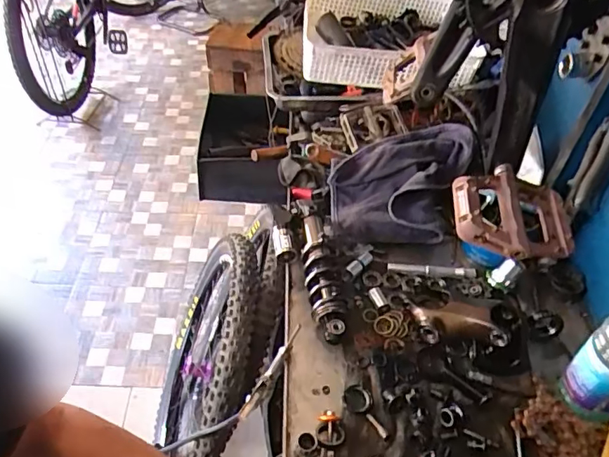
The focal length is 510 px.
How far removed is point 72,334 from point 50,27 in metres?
1.414

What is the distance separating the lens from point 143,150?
2.382m

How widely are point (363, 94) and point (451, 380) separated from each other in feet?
1.876

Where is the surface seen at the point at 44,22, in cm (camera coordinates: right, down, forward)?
(-113.3, -89.3, 220.2)

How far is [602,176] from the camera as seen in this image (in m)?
0.711

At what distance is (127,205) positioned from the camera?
2.084m

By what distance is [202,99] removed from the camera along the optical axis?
2593mm

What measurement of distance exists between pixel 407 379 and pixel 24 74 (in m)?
2.316

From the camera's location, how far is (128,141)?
7.821 ft

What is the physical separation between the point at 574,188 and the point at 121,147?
2046mm

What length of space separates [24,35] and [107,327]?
139.1cm

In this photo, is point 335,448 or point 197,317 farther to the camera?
point 197,317

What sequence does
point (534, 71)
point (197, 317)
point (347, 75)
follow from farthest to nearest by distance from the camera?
point (197, 317) > point (347, 75) > point (534, 71)

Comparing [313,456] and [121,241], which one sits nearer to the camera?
[313,456]

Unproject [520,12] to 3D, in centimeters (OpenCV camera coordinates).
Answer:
(17.3, -17.4, 44.2)

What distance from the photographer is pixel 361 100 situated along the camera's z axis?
993 mm

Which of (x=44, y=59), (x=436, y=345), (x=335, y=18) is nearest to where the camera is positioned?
(x=436, y=345)

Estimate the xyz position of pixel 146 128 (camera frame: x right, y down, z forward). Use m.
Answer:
(-0.777, -0.486, 2.479)

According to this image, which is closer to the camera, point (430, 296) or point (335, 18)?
point (430, 296)

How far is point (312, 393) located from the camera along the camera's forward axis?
2.116 feet

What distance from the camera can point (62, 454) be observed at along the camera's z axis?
37.9 cm

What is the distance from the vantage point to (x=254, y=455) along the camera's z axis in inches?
51.90

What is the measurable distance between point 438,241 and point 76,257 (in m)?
1.489
